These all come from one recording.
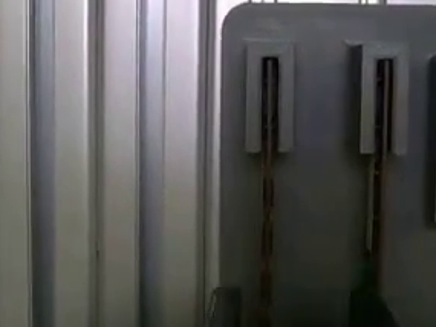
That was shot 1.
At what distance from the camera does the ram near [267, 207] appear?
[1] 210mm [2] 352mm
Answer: 1
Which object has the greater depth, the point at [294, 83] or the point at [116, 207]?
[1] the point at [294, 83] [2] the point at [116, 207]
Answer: 2
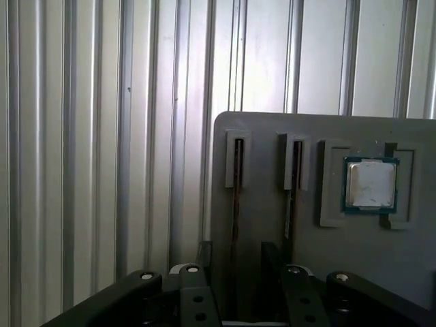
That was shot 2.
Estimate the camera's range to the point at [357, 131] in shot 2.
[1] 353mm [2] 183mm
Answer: 2
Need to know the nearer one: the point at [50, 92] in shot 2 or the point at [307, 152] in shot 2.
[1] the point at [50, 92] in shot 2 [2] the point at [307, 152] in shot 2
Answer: 2
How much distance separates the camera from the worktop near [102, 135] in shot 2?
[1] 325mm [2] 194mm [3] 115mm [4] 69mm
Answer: 2
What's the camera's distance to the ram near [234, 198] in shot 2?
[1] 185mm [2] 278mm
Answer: 1
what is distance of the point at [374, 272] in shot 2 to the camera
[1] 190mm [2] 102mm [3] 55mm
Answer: 1
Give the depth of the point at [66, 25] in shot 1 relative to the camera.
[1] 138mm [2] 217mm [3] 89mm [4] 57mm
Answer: 2
